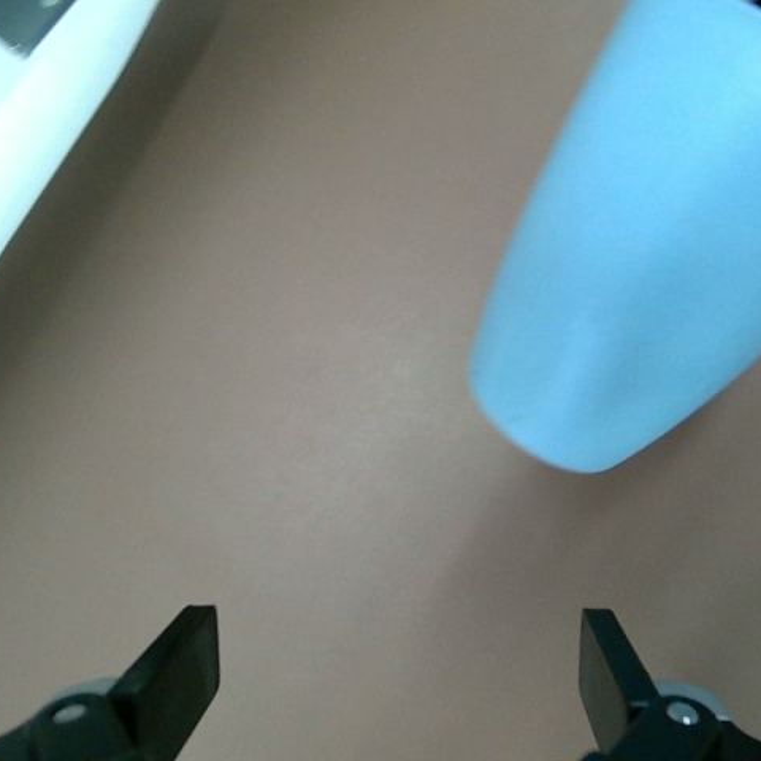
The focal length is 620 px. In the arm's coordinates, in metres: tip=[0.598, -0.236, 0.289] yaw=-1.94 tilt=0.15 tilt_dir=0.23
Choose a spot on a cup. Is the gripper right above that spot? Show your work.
Cup: pixel (674, 238)
Where the gripper would land: (461, 483)
Gap right in the picture ≈ 0.082 m
Gap up in the picture ≈ 0.108 m
Picture right, in the arm's axes = (cos(yaw), sin(yaw)) = (cos(-1.94), sin(-1.94)) = (-0.361, -0.933)
Picture up, in the arm's axes = (-sin(yaw), cos(yaw)) = (0.933, -0.361)
Move = gap right × picture right + gap up × picture up = 0.082 × (-0.361, -0.933) + 0.108 × (0.933, -0.361) = (0.071, -0.115) m
New position = tip + move = (0.598, -0.236) + (0.071, -0.115) = (0.669, -0.351) m
Length of the move = √(0.071² + (-0.115)²) = 0.135 m
Lined up (within 0.02 m)? 0.135 ≥ 0.02, so no
